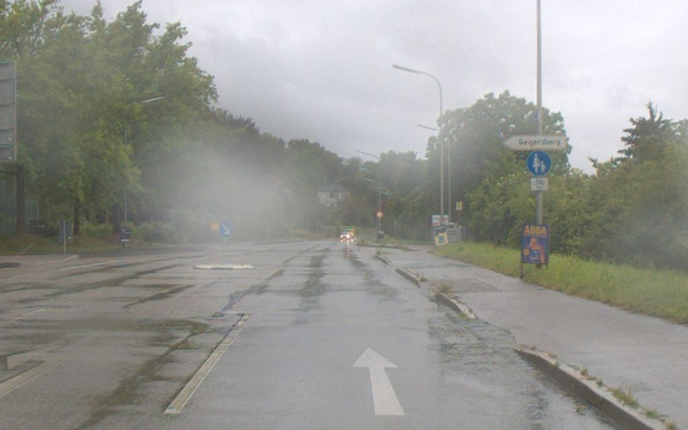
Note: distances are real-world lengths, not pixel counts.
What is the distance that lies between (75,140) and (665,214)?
27.6 meters

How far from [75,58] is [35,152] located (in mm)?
6244

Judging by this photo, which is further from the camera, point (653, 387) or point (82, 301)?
point (82, 301)

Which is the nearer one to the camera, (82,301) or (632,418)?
(632,418)

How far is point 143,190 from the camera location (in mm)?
70035

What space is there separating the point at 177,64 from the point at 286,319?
6119 cm

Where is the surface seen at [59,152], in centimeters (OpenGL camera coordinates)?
(-1319, 274, -5437)

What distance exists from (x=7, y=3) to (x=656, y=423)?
56042 mm

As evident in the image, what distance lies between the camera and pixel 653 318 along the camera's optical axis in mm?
16511

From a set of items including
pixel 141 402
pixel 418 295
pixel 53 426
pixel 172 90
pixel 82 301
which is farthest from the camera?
pixel 172 90

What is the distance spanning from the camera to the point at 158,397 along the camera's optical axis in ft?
33.2

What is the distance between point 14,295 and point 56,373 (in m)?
12.8

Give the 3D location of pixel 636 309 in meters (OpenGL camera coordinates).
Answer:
(4.40, -1.35, -17.59)

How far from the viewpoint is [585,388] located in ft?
34.7

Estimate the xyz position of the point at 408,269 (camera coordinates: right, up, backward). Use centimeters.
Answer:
(192, -156, -3491)

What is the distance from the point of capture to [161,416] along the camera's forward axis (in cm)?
918

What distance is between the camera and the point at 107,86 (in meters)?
57.4

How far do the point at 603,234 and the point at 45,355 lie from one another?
145 ft

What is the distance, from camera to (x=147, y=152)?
258 ft

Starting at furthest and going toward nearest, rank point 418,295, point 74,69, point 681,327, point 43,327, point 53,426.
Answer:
point 74,69 → point 418,295 → point 43,327 → point 681,327 → point 53,426

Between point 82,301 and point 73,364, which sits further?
point 82,301

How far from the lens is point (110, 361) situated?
12740 mm

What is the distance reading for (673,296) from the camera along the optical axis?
17.4 m
